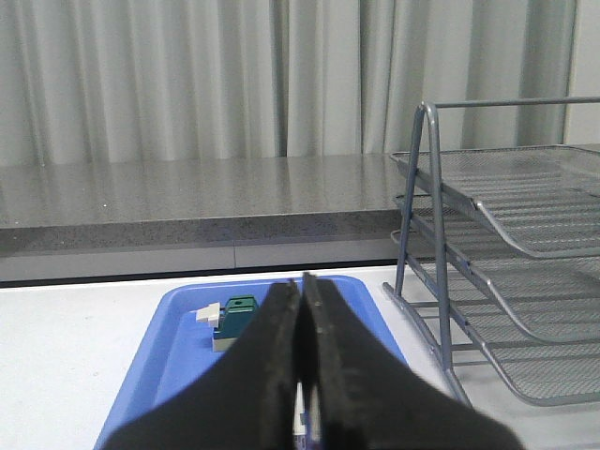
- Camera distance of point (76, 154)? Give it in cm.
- About 124.9 centimeters from the camera.
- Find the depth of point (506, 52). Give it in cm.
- It's roughly 126.1 centimeters from the lens.
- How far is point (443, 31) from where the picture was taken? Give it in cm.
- 124.2 centimeters from the camera.
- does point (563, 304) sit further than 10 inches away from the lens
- yes
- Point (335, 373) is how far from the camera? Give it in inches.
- It's roughly 3.0 inches from the lens.
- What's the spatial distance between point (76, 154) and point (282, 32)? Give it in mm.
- It comes to 642 millimeters.
